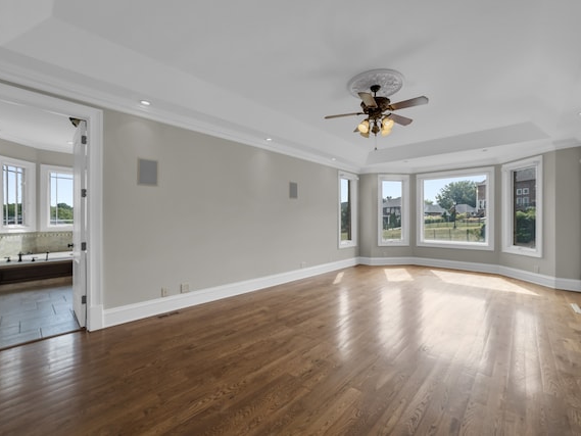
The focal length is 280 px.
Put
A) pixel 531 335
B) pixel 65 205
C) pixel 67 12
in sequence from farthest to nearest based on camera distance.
1. pixel 65 205
2. pixel 531 335
3. pixel 67 12

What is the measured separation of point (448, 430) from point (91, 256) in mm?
3714

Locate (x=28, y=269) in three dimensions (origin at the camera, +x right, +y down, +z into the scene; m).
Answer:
(-4.69, 0.92, 5.30)

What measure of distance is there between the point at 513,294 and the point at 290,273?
3876mm

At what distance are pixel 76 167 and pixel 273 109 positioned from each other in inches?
107

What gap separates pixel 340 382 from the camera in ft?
7.26

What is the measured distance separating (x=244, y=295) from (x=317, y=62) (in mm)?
3544

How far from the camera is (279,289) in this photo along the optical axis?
5.09 metres

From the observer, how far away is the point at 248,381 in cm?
227

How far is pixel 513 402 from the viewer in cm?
190

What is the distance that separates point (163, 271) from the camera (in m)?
3.90

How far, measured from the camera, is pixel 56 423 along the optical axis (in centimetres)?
185

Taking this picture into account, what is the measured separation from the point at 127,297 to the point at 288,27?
3496 millimetres

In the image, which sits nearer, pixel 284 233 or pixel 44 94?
pixel 44 94

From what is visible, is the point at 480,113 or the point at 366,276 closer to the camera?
the point at 480,113

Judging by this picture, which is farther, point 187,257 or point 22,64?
point 187,257

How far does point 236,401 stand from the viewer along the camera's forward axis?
6.61ft

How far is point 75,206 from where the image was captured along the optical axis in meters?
3.71

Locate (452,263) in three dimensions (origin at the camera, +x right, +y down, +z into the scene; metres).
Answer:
(4.06, 1.15, 6.86)

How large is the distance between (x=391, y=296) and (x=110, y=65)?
4.76 m

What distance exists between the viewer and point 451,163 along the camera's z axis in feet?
22.0

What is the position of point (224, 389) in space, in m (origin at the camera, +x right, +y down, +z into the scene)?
(-0.50, 1.30, 2.16)

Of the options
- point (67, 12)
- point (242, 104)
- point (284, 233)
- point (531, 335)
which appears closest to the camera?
point (67, 12)
